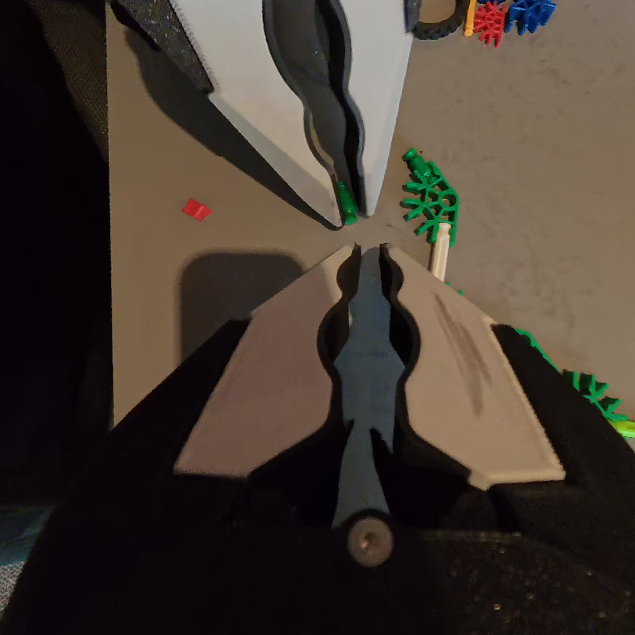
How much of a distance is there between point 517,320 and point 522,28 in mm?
142

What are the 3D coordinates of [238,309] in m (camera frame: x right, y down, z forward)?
(-0.029, -0.004, 0.160)

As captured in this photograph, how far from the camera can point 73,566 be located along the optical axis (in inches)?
2.36

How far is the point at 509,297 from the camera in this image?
15.7cm

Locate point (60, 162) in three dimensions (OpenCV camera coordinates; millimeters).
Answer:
(-134, -85, 228)

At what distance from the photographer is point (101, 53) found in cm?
25.4

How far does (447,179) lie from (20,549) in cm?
36.5

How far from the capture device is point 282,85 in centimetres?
11.4

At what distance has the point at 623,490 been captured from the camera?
0.188 feet

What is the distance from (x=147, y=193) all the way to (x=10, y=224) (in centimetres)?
8.2

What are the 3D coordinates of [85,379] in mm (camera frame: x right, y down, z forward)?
(-129, 33, 251)

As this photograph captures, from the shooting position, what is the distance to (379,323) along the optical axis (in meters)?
0.16

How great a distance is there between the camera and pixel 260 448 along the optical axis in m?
0.07

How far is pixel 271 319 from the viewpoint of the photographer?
100mm

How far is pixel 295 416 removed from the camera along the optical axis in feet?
0.25
